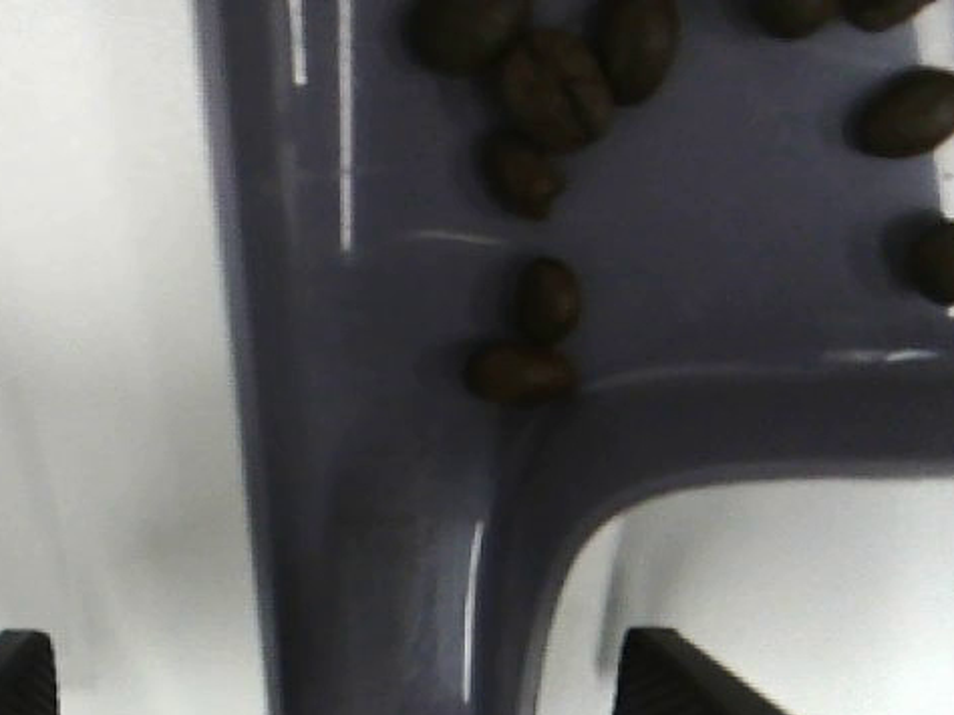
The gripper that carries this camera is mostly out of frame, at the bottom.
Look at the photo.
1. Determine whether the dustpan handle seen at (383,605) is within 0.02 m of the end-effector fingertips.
no
